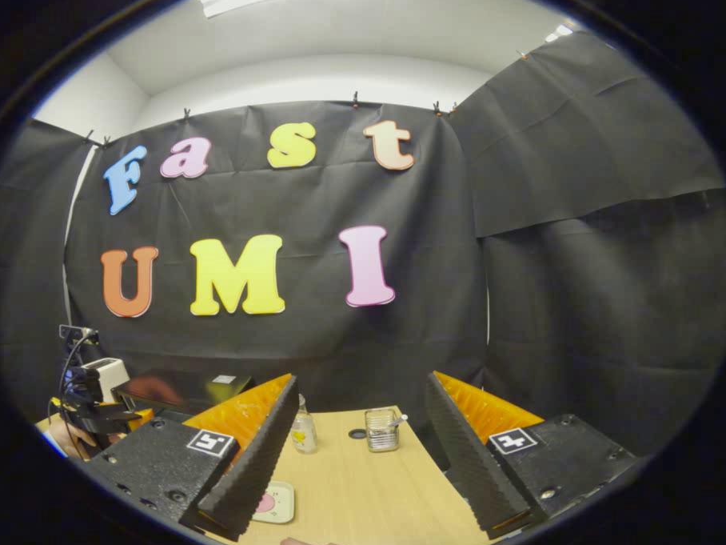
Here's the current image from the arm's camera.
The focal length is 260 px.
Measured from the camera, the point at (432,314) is 915 mm away.
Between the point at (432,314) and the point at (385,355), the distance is 239 mm.
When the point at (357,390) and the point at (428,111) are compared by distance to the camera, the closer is the point at (357,390).
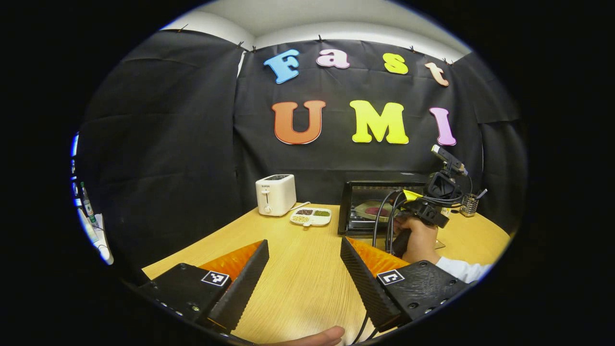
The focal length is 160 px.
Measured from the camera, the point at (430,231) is 170 mm away.
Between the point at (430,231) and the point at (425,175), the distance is 691 mm.
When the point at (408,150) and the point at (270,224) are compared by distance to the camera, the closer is the point at (270,224).
